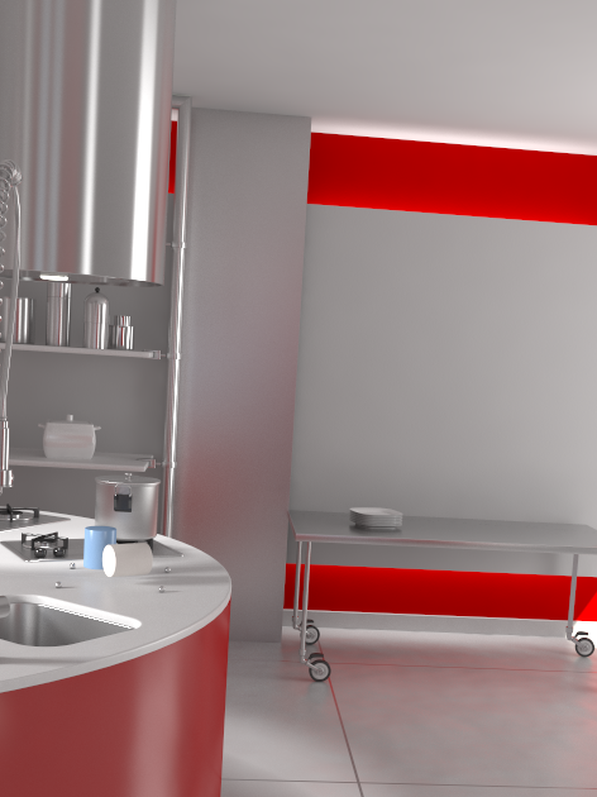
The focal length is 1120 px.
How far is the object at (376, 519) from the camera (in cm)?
529.1
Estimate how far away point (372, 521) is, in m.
5.282
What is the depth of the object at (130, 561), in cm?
279.9
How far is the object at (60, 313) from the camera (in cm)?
507.7
